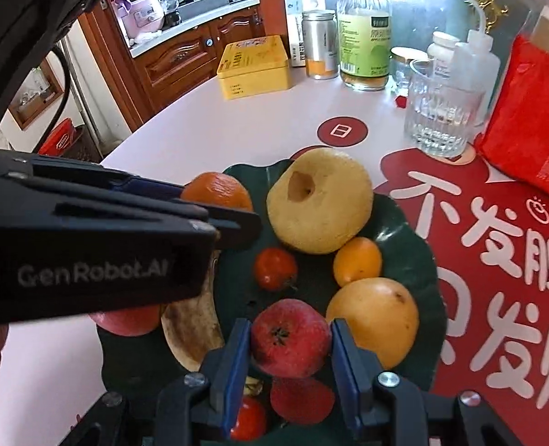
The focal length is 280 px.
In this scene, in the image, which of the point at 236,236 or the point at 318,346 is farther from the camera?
the point at 236,236

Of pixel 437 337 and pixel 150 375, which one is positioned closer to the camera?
pixel 437 337

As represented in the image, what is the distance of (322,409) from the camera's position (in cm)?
11.9

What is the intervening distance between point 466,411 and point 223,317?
0.159m

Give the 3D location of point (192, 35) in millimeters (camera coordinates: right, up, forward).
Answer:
(-400, 913, 1093)

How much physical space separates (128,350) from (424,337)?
196mm

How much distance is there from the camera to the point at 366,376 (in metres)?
0.074

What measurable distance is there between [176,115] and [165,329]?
13.71 inches

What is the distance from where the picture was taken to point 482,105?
211mm

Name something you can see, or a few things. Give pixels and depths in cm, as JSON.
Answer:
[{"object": "dark green leaf-shaped plate", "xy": [421, 249], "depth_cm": 16.8}, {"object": "large yellow pear", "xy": [318, 201], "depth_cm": 16.0}, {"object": "small orange kumquat", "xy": [357, 261], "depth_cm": 16.6}, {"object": "small red apple", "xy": [289, 336], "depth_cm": 10.1}, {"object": "yellow round fruit", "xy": [376, 318], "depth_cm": 12.2}]

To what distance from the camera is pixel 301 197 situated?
0.564 ft

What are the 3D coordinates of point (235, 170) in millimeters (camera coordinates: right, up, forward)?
(-34, 46, 239)

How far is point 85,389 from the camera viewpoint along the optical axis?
165 millimetres

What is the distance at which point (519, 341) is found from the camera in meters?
0.134

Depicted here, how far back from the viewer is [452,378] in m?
0.134

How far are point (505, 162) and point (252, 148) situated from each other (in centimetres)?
28.4

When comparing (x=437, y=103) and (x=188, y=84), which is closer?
(x=437, y=103)

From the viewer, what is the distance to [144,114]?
1020mm
